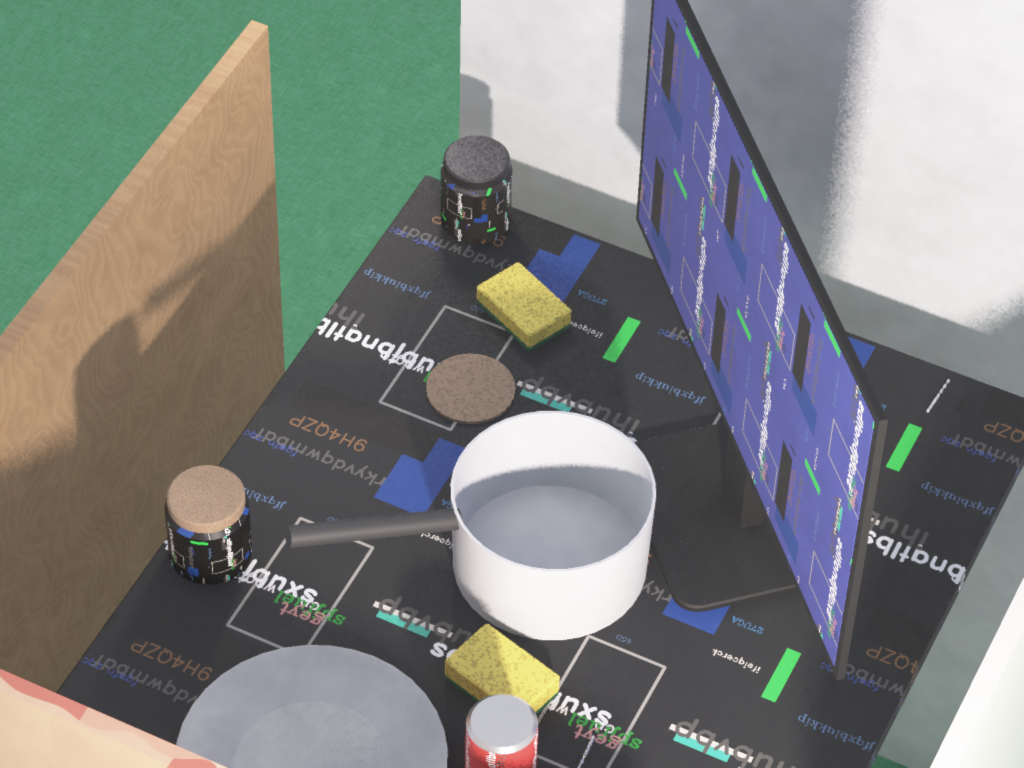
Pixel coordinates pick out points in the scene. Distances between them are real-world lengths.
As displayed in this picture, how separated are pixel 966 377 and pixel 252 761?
876mm

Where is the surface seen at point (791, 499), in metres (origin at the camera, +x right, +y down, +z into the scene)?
(0.260, 0.108, 3.065)

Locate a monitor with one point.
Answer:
[757,360]

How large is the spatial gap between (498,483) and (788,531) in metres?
0.353

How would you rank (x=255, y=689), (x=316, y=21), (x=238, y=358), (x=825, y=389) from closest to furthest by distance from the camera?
1. (x=825, y=389)
2. (x=255, y=689)
3. (x=238, y=358)
4. (x=316, y=21)

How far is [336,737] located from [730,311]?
1.815ft

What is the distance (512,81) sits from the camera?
3618 millimetres

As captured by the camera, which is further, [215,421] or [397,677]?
[215,421]

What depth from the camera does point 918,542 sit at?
10.865ft

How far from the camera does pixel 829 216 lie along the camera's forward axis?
11.606 feet

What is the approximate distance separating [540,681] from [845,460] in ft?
1.453

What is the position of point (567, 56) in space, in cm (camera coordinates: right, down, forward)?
(6.0, -35.3, 354.9)

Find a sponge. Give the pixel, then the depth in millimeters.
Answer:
[523, 306], 3470 millimeters

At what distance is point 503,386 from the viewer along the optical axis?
11.248 ft

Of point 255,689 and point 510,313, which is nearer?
point 255,689

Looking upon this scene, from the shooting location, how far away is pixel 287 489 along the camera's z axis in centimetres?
333.9

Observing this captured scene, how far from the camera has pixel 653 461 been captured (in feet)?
11.023

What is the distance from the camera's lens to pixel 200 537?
319.7 cm

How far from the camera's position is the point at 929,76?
332.6 centimetres
